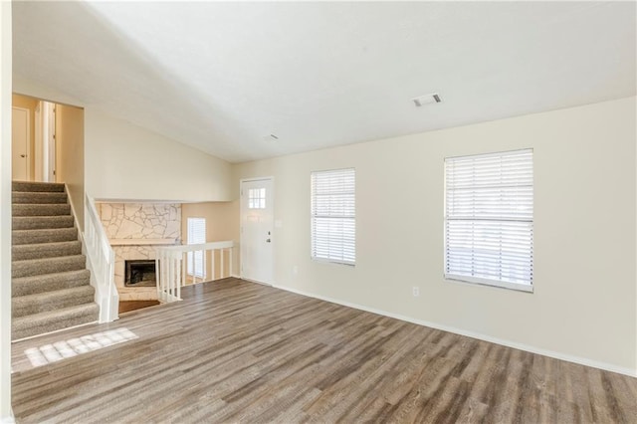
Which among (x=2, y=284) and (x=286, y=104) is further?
(x=286, y=104)

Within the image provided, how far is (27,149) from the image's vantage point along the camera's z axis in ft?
20.2

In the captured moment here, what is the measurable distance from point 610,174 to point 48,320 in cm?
611

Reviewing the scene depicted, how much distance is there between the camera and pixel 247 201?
20.1 feet

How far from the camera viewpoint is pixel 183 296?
5035mm

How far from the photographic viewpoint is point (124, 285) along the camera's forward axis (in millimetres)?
7371

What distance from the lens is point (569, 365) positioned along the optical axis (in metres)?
2.86

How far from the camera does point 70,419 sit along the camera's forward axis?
6.72ft

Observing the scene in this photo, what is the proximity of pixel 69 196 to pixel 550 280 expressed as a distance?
6.87 metres

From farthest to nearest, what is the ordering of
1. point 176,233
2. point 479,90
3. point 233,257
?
point 176,233
point 233,257
point 479,90

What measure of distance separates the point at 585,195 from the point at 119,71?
4943 mm

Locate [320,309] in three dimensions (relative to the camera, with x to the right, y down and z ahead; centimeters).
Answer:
(4, 144, 443)

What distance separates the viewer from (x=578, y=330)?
9.55 feet

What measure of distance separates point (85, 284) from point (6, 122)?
2943 mm

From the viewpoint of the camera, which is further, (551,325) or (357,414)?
(551,325)

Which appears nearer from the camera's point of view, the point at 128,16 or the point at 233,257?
the point at 128,16

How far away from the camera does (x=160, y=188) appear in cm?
517

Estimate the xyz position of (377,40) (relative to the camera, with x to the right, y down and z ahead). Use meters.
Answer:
(0.46, -1.33, 2.31)

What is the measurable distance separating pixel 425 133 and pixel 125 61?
345 cm

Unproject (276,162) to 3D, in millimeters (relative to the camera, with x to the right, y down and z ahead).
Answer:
(-791, -922, 5574)

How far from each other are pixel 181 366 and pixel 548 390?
3.20 metres

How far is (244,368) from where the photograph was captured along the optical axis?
108 inches

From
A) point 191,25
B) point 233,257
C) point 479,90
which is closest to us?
point 191,25
